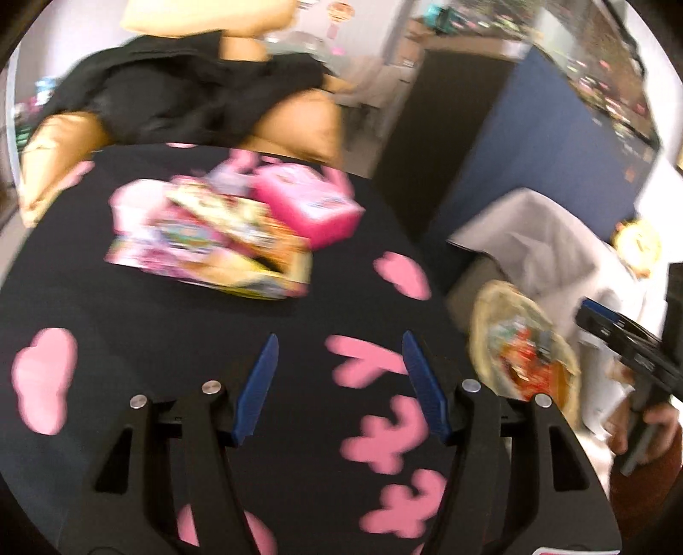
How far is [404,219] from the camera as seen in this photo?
2.111 feet

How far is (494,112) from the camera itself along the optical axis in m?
0.337

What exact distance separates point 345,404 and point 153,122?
55.9 cm

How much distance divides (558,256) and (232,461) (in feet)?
1.768

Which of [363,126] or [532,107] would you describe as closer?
[532,107]

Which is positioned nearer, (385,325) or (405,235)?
(385,325)

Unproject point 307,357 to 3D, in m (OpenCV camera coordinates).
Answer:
(-0.025, 0.068, 0.202)

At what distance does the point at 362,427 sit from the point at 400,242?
0.268 meters

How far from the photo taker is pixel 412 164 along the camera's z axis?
62.6cm

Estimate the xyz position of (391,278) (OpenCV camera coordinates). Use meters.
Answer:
(0.063, 0.008, 0.310)

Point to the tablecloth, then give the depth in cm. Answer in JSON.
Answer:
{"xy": [171, 341], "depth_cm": 16.4}

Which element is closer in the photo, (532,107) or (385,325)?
(385,325)

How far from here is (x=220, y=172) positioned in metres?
0.332

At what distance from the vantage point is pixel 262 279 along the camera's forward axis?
0.677ft

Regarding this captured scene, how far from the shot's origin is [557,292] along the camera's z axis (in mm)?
333

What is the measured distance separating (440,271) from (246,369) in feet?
1.998

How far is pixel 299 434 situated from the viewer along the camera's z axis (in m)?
0.156

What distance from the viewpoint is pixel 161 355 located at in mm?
153
